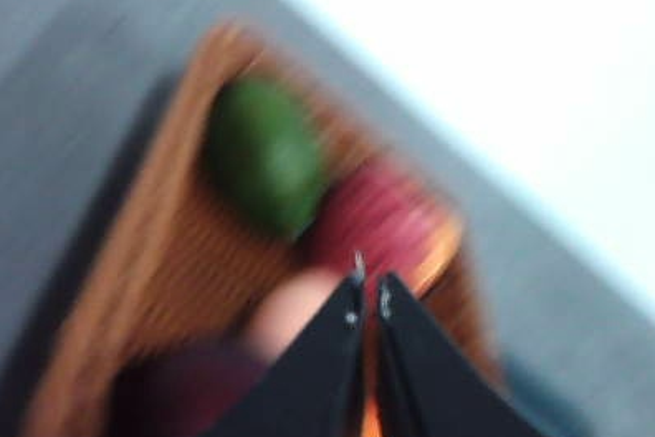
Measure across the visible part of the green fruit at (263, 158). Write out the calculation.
Actual size ≈ 5.4 cm
Opposite edges: (227, 195), (305, 116)
Size in the image = √((305 - 227)² + (195 - 116)²) = 111 px
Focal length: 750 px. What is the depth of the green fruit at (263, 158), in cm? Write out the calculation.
Depth = focal length × actual size / size in the image = 750 × 5.4 / 111 = 36.5 cm
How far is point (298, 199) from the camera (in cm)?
36.4
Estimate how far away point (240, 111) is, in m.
0.367
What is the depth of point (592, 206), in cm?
85.4
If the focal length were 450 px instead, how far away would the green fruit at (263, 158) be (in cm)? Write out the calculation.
Depth = focal length × actual size / size in the image = 450 × 5.4 / 111 = 21.9 cm
